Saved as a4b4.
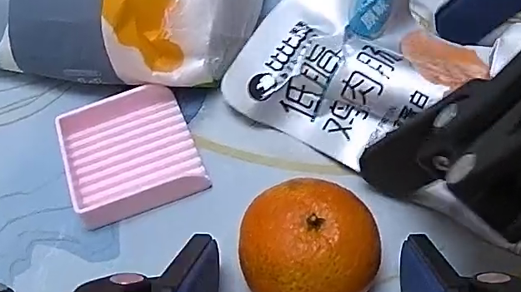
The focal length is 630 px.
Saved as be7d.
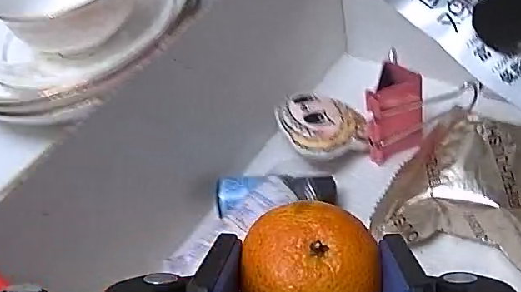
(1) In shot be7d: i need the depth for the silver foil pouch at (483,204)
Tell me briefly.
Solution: The range from the camera to the silver foil pouch at (483,204) is 28.5 centimetres.
